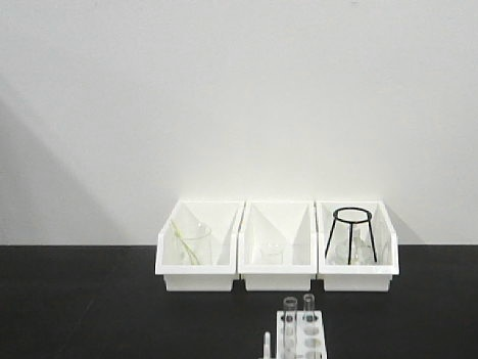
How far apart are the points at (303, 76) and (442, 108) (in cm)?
30.6
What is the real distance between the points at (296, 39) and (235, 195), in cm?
36.0
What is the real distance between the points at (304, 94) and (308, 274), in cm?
38.2
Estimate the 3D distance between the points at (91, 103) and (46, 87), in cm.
9.5
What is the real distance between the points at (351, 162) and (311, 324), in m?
0.493
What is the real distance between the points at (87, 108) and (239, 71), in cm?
34.2
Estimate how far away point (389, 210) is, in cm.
115.6
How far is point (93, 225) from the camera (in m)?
1.196
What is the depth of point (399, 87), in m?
1.057
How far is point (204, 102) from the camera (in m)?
1.070
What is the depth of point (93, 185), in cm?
115.4
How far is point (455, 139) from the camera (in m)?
1.105
